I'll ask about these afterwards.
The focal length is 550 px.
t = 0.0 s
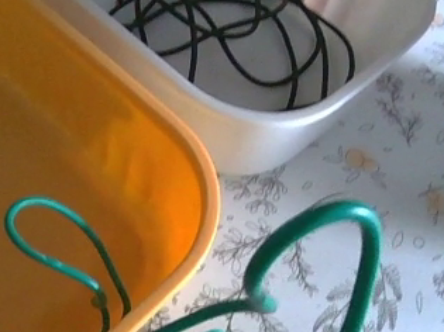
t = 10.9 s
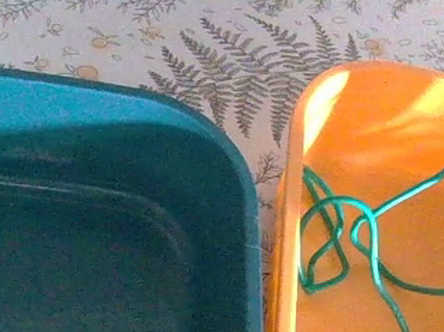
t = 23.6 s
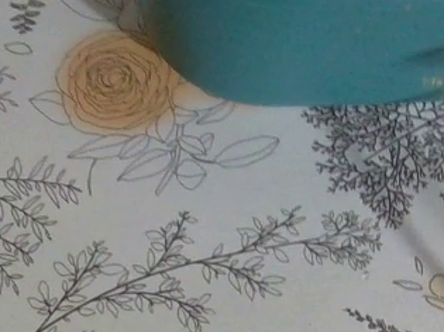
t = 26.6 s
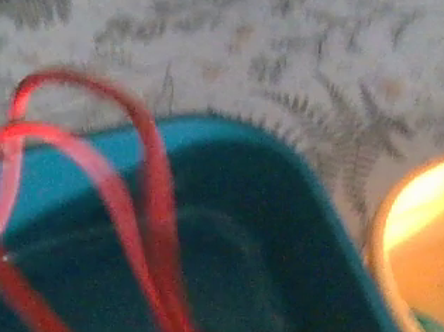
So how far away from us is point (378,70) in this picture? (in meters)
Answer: Roughly 0.352 m.
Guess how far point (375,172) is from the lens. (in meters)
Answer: Depth: 0.308 m.
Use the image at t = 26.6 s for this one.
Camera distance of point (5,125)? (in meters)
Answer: Depth: 0.296 m.
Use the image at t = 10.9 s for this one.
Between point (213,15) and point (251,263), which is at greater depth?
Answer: point (213,15)
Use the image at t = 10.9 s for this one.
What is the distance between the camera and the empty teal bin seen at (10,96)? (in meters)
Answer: 0.212 m, roughly.
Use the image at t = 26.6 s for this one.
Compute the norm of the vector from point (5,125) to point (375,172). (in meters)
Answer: Roughly 0.205 m.
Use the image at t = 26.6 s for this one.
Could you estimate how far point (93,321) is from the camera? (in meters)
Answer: Depth: 0.240 m.
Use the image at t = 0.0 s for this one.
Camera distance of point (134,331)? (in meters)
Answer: That's 0.174 m.
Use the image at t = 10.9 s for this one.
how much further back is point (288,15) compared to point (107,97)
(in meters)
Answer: About 0.154 m further away.
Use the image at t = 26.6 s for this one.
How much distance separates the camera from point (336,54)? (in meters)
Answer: About 0.356 m from the camera.
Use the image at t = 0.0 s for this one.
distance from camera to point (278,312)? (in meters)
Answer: Close to 0.253 m.
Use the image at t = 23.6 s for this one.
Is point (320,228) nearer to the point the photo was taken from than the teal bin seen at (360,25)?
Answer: no
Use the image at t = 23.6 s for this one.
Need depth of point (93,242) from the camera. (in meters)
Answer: Approximately 0.155 m.
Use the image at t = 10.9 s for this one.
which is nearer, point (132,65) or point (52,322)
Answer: Point (52,322), by the look of it.
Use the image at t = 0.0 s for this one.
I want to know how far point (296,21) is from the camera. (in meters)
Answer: It's roughly 0.360 m from the lens.
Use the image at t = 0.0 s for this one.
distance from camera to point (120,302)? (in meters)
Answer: Roughly 0.240 m.
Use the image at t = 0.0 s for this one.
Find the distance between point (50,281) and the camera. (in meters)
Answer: It's about 0.240 m away.
